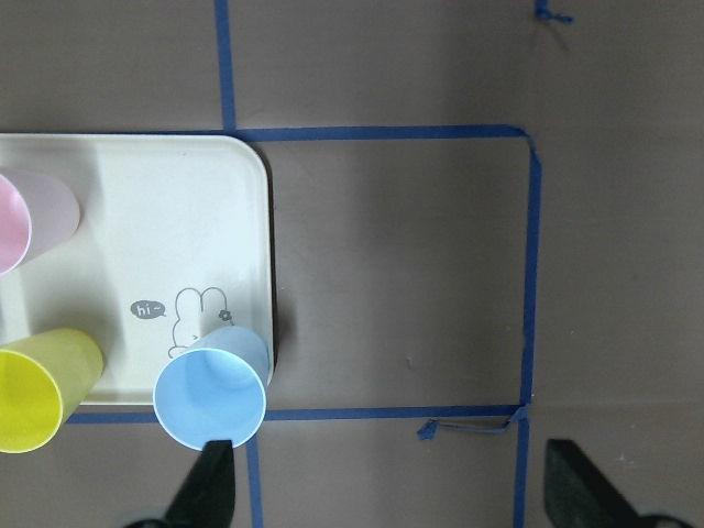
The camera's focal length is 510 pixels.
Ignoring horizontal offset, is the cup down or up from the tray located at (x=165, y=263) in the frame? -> Down.
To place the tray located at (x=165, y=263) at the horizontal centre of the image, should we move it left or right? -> Right.
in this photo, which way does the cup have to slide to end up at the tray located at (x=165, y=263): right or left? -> Right.
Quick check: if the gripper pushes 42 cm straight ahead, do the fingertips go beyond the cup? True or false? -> True.
